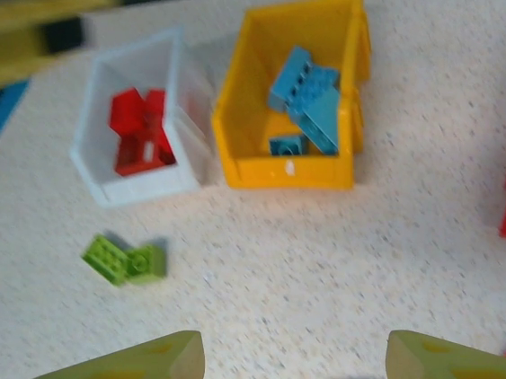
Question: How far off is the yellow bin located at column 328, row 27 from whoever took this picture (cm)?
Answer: 34.7 cm.

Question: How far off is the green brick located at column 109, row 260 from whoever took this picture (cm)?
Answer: 37.0 cm.

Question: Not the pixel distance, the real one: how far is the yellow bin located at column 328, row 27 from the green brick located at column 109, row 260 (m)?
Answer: 0.329 m.

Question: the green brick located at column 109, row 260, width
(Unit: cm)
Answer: 3.2 cm.

